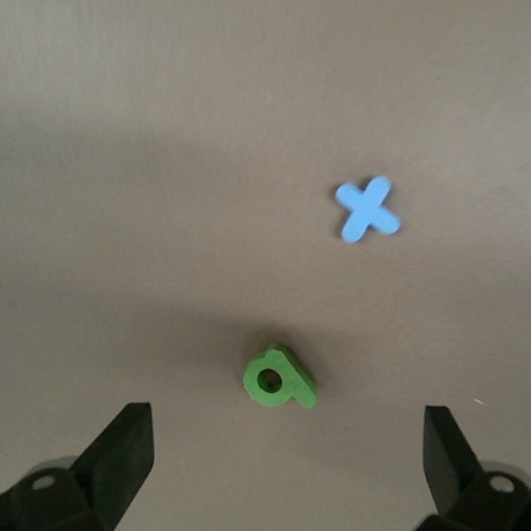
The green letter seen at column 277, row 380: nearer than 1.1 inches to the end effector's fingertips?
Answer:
No.
